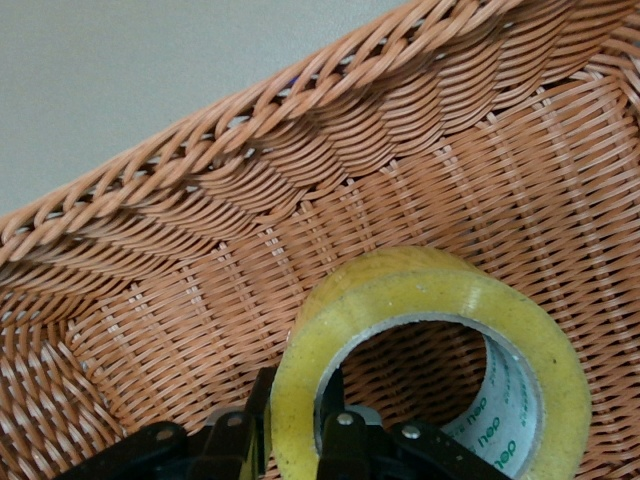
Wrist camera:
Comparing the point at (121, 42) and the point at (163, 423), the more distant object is the point at (121, 42).
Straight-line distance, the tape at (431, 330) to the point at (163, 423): 11.8 centimetres.
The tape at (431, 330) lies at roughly 17.9 centimetres from the camera.
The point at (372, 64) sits 10.7 centimetres from the camera.
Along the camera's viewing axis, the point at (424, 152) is 16.2 centimetres out.
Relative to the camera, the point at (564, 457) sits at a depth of 13.0 centimetres.
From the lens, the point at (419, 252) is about 14.8 centimetres away.
